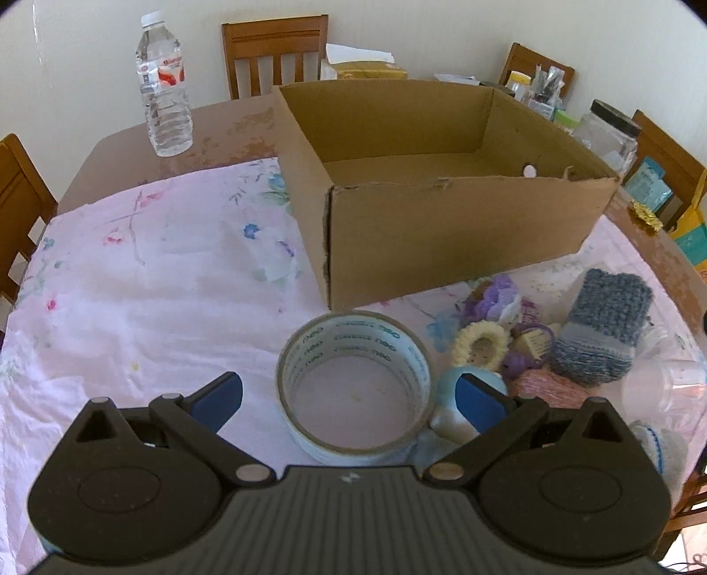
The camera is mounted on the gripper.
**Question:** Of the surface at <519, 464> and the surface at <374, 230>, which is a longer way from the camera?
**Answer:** The surface at <374, 230>

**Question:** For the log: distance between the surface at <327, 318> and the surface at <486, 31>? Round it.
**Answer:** About 163 centimetres

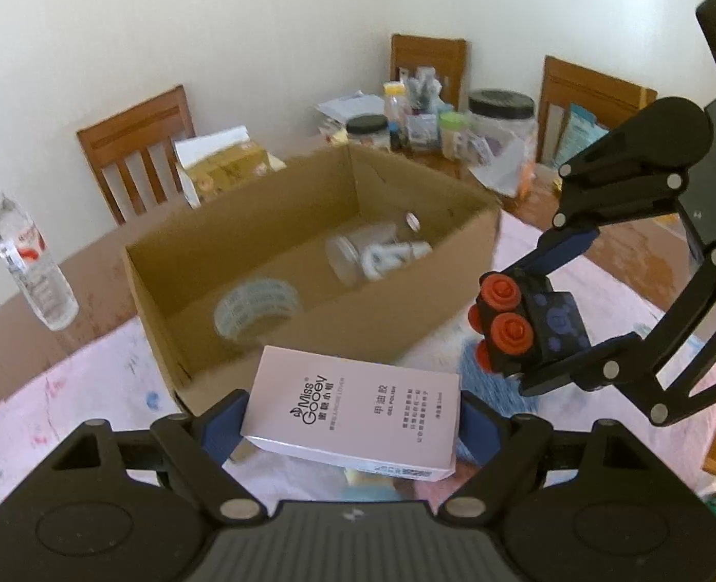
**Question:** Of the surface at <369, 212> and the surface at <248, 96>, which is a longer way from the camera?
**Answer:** The surface at <248, 96>

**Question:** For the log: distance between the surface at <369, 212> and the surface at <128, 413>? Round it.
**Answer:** About 37 centimetres

